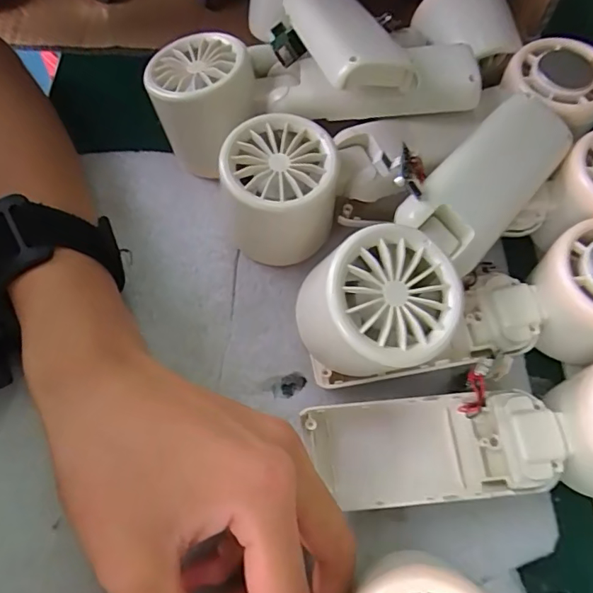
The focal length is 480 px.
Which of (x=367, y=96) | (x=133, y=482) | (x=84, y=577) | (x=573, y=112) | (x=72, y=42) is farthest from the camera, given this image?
(x=72, y=42)

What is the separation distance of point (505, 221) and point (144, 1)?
30.2cm

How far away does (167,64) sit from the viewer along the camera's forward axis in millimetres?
247

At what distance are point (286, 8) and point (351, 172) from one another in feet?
0.34

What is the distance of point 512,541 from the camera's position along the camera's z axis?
205mm

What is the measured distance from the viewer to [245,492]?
149 mm

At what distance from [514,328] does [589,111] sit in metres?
0.13

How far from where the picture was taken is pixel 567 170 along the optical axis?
0.786 feet

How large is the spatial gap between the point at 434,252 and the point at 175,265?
135 millimetres

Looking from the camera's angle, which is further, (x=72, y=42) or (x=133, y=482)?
(x=72, y=42)

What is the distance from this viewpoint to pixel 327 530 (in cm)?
17.3

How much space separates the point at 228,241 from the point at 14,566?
170 mm

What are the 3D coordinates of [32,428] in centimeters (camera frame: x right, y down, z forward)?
(-11.8, 5.9, 21.5)

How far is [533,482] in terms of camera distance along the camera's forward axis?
197 millimetres

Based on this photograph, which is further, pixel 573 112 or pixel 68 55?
pixel 68 55

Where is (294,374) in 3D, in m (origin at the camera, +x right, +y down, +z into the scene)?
(-0.001, 0.038, 0.236)

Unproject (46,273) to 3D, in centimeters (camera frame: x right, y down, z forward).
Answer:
(-9.7, -0.9, 18.6)

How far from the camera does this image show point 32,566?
19.6cm

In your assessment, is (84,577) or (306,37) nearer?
(84,577)

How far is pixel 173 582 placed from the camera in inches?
5.92

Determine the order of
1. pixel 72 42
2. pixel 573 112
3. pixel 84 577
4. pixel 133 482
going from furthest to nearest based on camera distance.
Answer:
pixel 72 42 → pixel 573 112 → pixel 84 577 → pixel 133 482

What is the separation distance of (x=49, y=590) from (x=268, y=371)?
125 mm

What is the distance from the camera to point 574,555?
0.697ft
